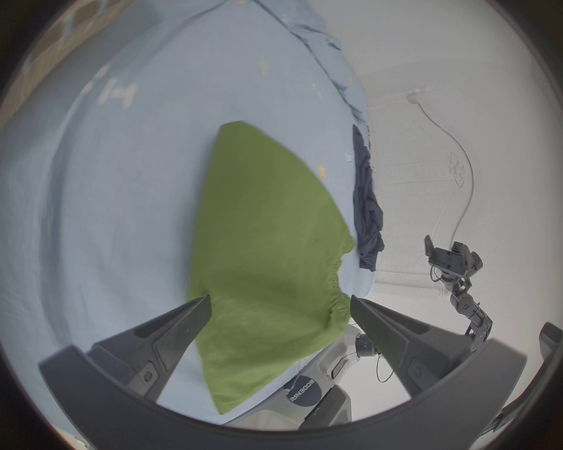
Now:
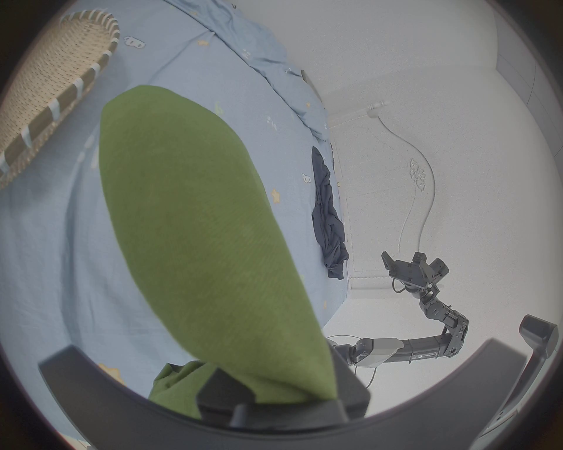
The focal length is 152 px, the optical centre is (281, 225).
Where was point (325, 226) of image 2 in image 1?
[363, 211]
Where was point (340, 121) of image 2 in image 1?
[378, 104]
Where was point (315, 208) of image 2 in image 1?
[354, 191]
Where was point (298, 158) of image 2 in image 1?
[341, 134]
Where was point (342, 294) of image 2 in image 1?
[367, 286]
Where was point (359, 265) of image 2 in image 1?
[388, 258]
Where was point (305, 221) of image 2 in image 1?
[346, 203]
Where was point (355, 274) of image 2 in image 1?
[383, 268]
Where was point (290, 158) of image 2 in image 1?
[335, 132]
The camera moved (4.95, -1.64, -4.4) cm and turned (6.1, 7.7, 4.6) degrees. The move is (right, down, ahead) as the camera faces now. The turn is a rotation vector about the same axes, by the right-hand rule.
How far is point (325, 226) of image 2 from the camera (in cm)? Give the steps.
Match in image 1: (363, 211)
Lens distortion: too large to triangulate
Depth ~ 57.5 cm
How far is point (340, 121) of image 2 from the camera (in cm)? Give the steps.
Match in image 1: (378, 104)
Lens distortion: too large to triangulate
Depth ~ 109.8 cm
